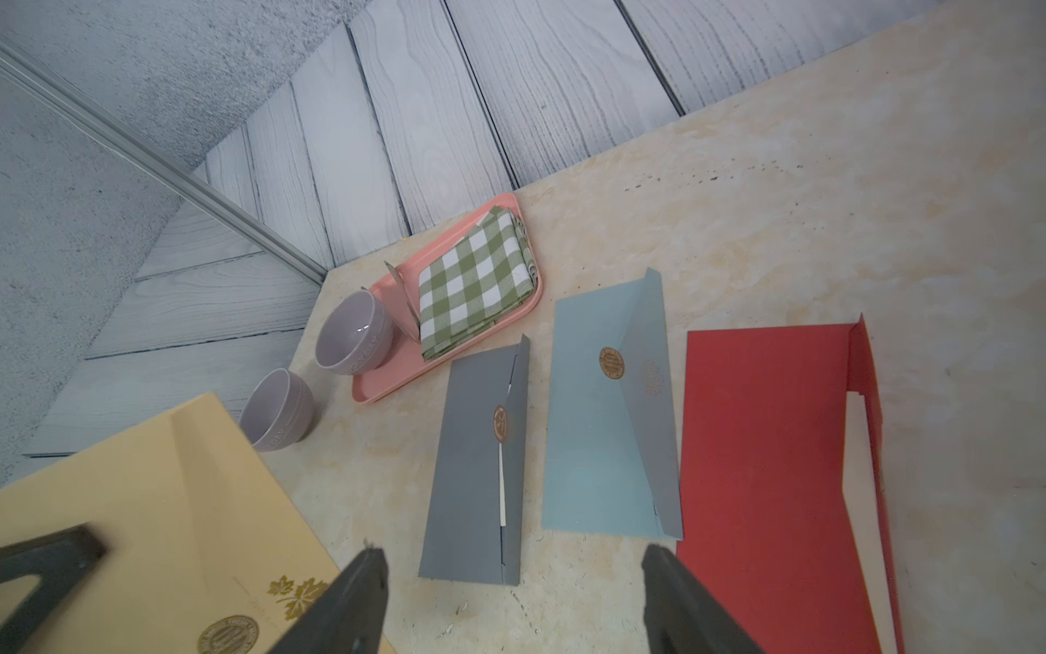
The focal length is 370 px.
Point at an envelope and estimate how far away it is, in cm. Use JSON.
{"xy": [612, 461], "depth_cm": 30.1}
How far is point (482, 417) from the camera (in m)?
0.389
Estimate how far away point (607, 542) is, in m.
0.277
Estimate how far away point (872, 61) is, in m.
0.341
